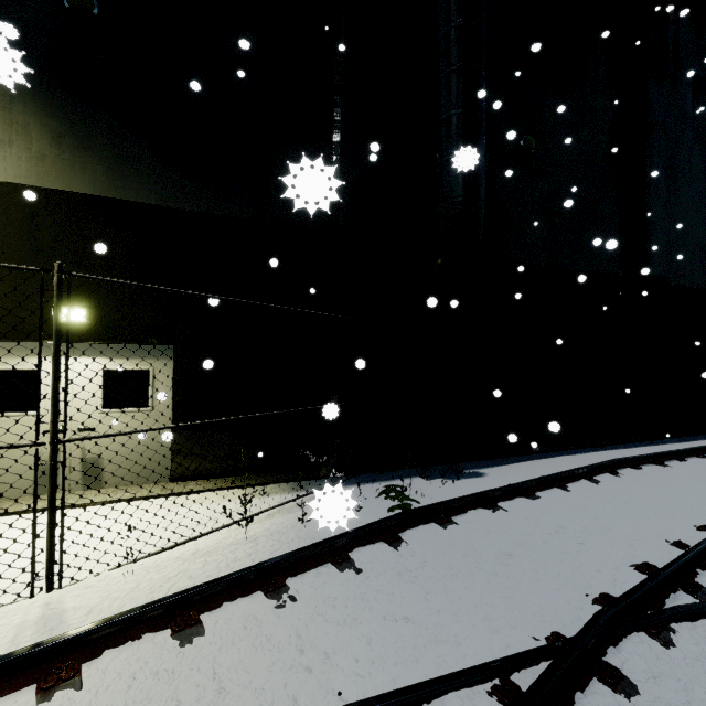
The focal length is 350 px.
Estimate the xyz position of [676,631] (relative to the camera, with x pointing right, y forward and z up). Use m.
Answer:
(2.44, 2.66, -2.10)

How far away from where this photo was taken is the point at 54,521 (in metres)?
3.27

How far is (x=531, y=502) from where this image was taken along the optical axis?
16.9 ft

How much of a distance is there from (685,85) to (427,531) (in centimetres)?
1808

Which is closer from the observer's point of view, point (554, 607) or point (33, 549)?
point (554, 607)

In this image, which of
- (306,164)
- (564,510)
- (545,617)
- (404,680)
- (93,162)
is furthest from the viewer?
(93,162)

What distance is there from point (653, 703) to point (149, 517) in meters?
5.61

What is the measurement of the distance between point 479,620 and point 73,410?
6578 millimetres

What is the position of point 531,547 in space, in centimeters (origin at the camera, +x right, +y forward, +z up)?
(196, 388, -214)

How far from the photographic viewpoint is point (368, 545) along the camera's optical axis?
3.82 meters

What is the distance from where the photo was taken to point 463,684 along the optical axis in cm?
213

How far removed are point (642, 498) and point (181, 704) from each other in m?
6.45

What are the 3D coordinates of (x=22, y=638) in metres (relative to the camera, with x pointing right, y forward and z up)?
(-2.42, 2.59, -2.09)

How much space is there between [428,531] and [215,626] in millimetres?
2457

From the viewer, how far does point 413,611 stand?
2857mm

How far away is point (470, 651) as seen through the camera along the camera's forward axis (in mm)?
2436

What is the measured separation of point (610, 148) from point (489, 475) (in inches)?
436

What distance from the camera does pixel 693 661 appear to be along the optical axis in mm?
2422

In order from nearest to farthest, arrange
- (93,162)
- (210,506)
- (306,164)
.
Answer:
(306,164) → (210,506) → (93,162)

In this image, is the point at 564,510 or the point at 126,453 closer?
the point at 564,510

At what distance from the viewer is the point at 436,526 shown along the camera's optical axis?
429 centimetres

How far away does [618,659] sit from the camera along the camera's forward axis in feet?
7.78

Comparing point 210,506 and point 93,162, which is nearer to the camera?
point 210,506
